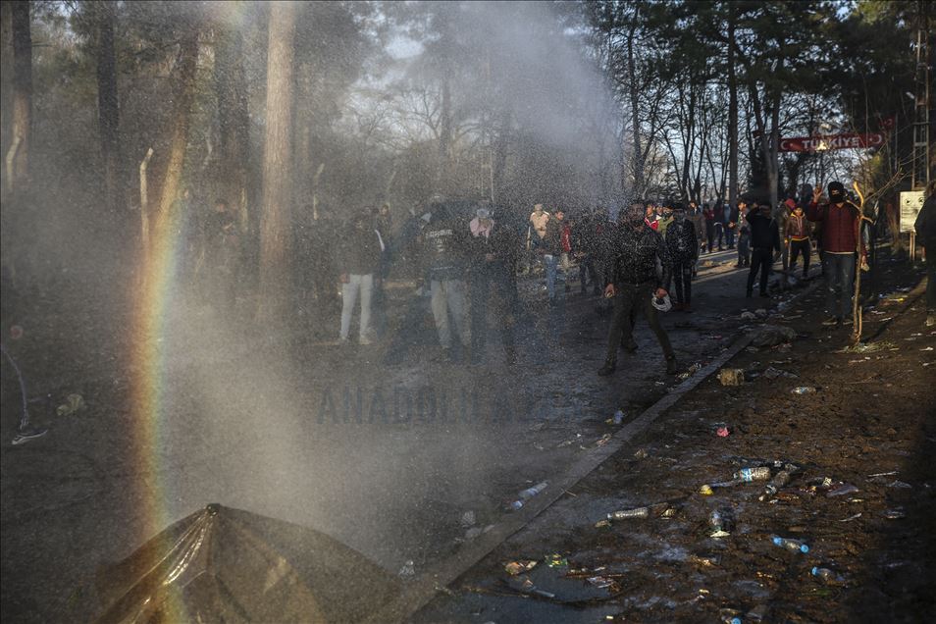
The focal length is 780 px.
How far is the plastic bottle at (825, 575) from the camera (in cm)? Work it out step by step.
Edge pixels: (810, 569), (844, 581)
True size ≈ 16.1 cm
Apparent size = sqrt((844 - 810)^2 + (581 - 569)^2) = 36 px
Distance = focal length * true size / apparent size = 780 * 16.1 / 36 = 348.8 cm
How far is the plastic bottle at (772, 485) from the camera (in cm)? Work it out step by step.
Edge pixels: (787, 472), (760, 500)
True size ≈ 23.7 cm
Apparent size = sqrt((787 - 760)^2 + (500 - 472)^2) = 39 px
Distance = focal length * true size / apparent size = 780 * 23.7 / 39 = 474.0 cm
